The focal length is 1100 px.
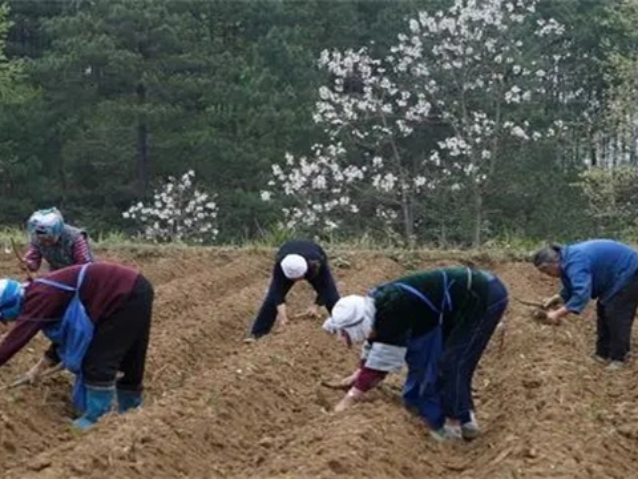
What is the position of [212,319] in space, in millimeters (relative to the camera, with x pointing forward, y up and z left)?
(11007, -803, 1068)

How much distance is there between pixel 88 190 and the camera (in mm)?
32025

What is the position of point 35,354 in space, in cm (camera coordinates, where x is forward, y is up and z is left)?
(906, -94, 233)

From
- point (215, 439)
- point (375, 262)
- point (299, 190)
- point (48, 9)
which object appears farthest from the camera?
point (48, 9)

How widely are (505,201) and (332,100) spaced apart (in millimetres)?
5530

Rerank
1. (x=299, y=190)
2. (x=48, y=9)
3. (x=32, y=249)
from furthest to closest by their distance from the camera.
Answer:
(x=48, y=9) > (x=299, y=190) > (x=32, y=249)

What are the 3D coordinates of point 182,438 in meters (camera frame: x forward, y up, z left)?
(6.54, -1.18, 0.81)

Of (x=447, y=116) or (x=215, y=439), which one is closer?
(x=215, y=439)

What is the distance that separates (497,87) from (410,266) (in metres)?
14.4

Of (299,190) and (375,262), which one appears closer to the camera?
(375,262)

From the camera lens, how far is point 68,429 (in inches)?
285

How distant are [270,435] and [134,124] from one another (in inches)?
972

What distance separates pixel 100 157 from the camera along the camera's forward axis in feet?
103

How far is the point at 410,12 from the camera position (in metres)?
34.9

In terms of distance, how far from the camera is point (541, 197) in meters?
30.4

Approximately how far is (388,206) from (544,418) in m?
24.5

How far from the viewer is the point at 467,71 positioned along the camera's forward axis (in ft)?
97.3

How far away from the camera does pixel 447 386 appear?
6941 millimetres

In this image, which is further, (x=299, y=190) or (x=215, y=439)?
(x=299, y=190)

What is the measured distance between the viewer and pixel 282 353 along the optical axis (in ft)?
30.1

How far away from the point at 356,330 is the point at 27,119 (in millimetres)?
26764

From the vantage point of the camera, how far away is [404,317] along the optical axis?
6.67 m

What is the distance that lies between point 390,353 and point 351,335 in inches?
13.1
